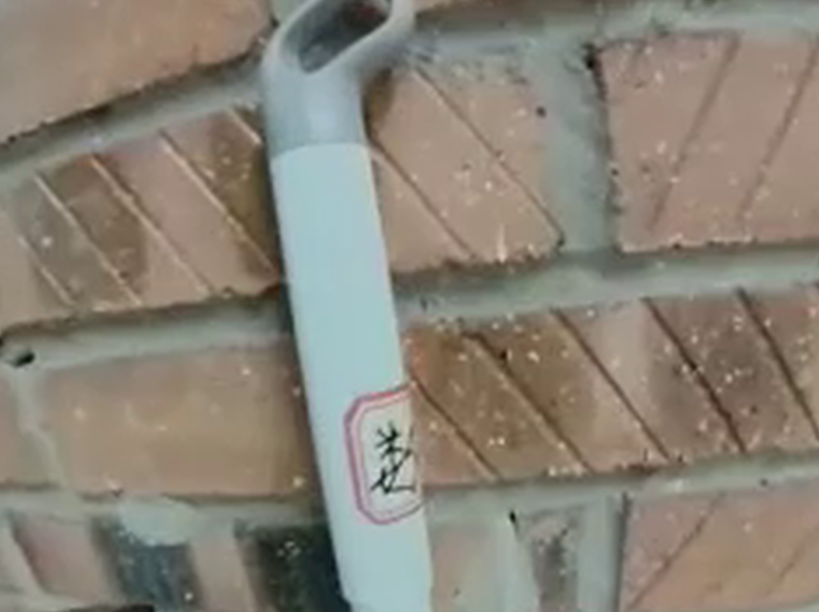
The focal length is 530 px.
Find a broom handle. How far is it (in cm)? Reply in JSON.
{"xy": [355, 26], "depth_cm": 10.5}
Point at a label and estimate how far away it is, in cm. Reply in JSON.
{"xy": [376, 428], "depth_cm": 11.0}
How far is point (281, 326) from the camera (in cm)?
14.0
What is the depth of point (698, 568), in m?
0.140
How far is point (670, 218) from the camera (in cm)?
11.1
